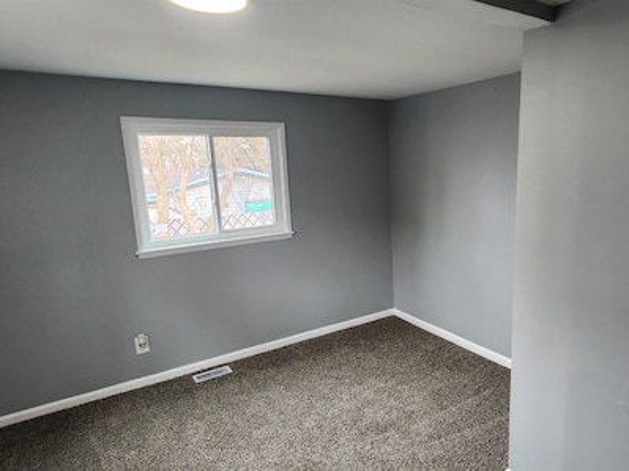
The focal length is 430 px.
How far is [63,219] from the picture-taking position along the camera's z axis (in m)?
3.02

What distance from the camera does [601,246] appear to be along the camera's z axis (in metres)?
1.38

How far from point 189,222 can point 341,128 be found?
1.50 metres

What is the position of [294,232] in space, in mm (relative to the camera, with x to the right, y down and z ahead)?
(-152, -27, 3749)

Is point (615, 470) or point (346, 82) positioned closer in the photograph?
point (615, 470)

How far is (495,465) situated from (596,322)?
3.68ft

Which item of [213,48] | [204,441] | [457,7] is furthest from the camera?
[204,441]

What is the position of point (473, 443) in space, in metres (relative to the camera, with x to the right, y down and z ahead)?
(0.90, 1.18, 2.31)

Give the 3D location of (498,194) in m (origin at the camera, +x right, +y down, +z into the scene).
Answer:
(1.36, -0.30, 2.98)

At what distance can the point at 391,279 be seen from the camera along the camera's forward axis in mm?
4306

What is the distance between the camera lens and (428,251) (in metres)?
3.80

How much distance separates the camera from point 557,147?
1474mm

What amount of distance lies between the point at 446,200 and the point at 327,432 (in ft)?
6.58

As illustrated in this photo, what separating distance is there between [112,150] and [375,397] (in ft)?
7.92

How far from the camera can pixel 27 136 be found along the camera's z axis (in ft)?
9.41

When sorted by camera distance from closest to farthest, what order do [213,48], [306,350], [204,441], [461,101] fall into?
[213,48], [204,441], [461,101], [306,350]

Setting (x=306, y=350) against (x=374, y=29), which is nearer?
(x=374, y=29)

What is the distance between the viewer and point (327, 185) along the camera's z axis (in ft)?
12.6

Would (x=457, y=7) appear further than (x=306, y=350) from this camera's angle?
No

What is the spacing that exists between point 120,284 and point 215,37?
194cm

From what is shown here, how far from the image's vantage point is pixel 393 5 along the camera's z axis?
62.0 inches

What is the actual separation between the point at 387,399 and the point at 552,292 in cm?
162

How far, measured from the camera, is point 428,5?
1310mm
